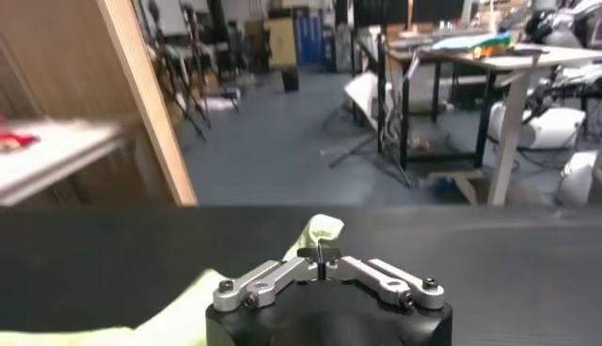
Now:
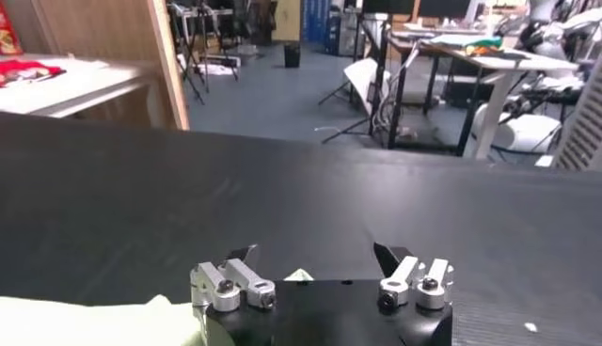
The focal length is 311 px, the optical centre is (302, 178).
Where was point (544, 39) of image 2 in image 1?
[553, 29]
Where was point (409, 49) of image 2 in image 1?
[409, 59]
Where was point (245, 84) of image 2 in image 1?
[247, 114]
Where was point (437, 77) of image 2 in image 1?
[441, 82]
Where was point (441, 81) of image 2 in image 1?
[446, 85]
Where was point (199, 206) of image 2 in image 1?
out of view
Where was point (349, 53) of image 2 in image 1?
[347, 69]
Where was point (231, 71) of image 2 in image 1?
[232, 104]
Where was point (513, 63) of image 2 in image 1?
[529, 60]
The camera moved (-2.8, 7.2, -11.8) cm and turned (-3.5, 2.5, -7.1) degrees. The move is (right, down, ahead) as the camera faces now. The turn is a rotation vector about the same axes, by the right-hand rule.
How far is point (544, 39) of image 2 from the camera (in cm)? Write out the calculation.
In image 1: (553, 29)
Lens distortion: small
With the camera's turn undone = (553, 29) rotated by (3.5, -2.5, 7.1) degrees = (555, 42)
Disparity in x = 555 - 544 = 11 px
Pixels from centre = 555 - 302 = 253 px
Depth = (focal length * move right - pixels from centre * move ahead) / disparity = (311 * (-2.8) - 253 * (-11.8)) / 11 = (-870.8 - (-2985.4)) / 11 = 2114.6 / 11 = 192.2 cm
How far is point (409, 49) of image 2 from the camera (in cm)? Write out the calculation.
In image 1: (409, 59)
Lens distortion: small
With the camera's turn undone = (409, 59) rotated by (3.5, -2.5, 7.1) degrees = (412, 52)
Disparity in x = 412 - 409 = 3 px, too small to triangulate
Depth: about 187.3 cm
